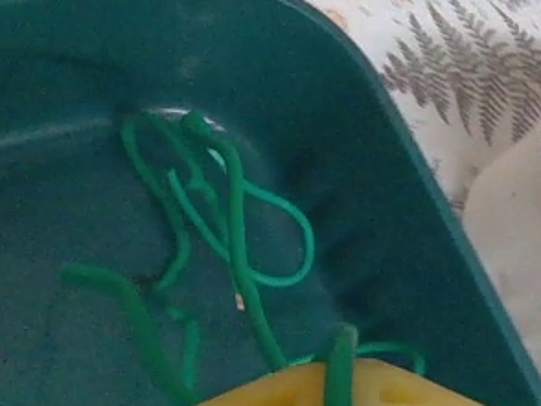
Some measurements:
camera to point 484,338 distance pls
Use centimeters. About 20.8 centimeters.
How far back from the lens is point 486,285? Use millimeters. About 206 millimeters.
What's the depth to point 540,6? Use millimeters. About 398 millimeters.
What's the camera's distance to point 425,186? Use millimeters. About 211 millimeters.
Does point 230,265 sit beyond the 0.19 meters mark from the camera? Yes.
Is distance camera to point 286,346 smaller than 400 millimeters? Yes.
